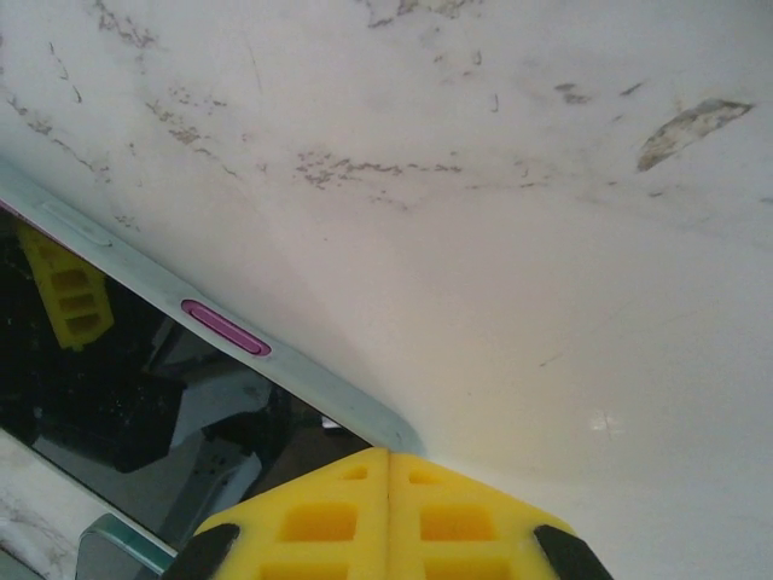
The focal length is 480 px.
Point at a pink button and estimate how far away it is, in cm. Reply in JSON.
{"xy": [202, 313], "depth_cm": 10.1}
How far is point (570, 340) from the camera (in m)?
0.082
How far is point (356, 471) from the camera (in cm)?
8.2
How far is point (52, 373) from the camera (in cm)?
12.3
